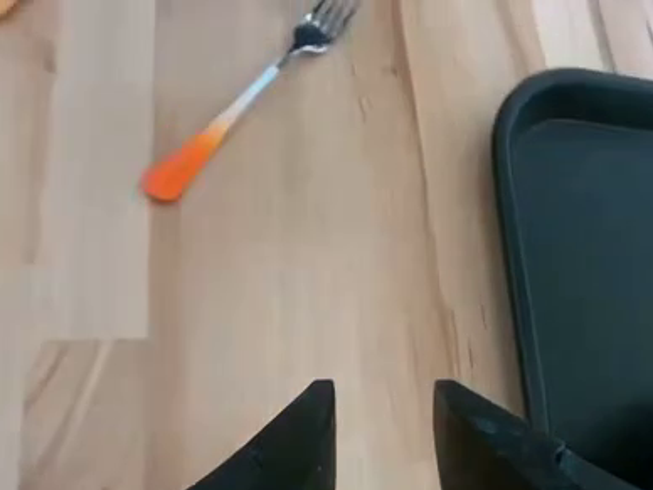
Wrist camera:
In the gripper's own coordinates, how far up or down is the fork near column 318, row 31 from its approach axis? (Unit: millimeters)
Up by 93 mm
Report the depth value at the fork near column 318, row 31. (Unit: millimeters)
301 mm
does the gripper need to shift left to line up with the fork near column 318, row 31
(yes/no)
Yes
